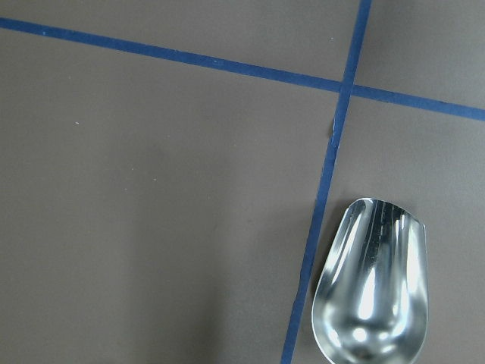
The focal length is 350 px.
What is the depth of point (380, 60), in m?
0.319
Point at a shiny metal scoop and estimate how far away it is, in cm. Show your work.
Location: (369, 310)
Edge pixels: (320, 281), (427, 281)
Size in the image = 427 - 320 = 107 px
True size: about 9.3 cm
Distance = focal length * true size / size in the image = 350 * 9.3 / 107 = 30.4 cm
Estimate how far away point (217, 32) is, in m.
0.323
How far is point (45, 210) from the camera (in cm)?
33.7
